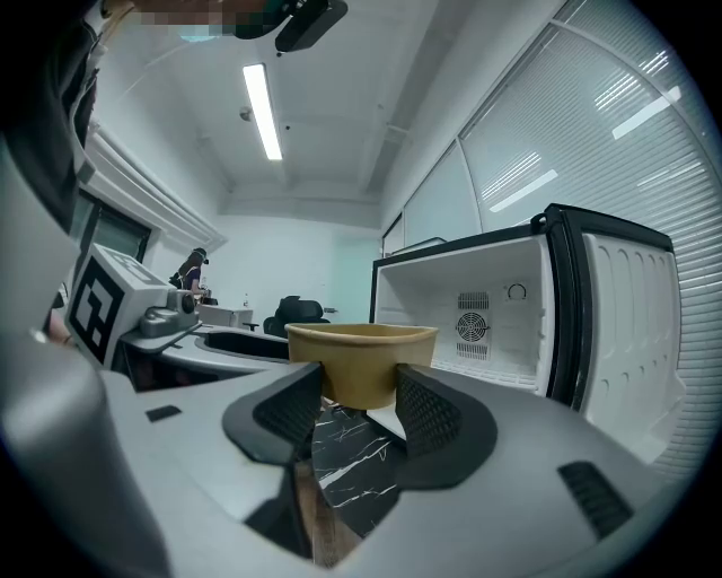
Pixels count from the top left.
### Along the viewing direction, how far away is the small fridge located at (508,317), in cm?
About 35.5 cm.

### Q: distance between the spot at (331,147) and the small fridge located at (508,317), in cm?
Best guess: 289.8 cm.

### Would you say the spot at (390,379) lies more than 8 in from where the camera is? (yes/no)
no

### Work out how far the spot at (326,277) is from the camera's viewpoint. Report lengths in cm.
Depth: 264.7 cm.

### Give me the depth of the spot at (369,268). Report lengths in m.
About 2.790 m from the camera.

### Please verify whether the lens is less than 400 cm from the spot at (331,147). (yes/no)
yes

